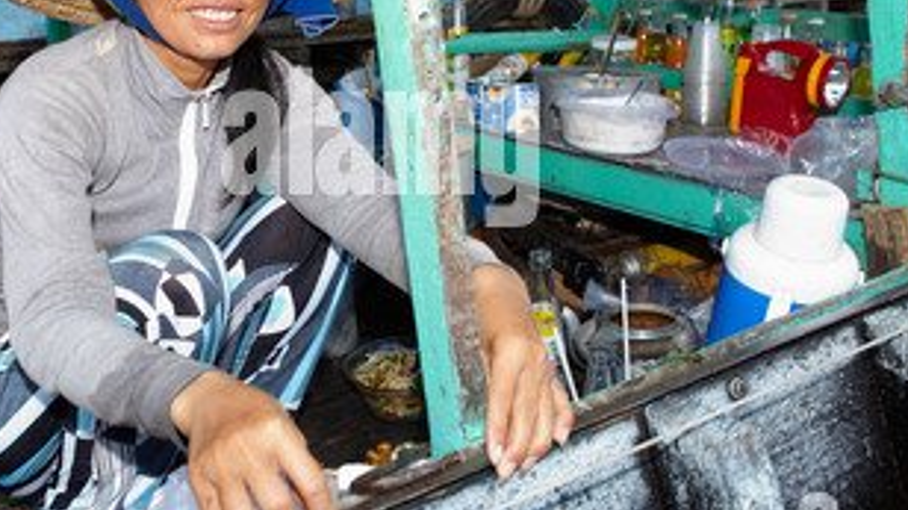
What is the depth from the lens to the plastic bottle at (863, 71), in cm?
325.4
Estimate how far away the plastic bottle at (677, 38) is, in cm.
381.2
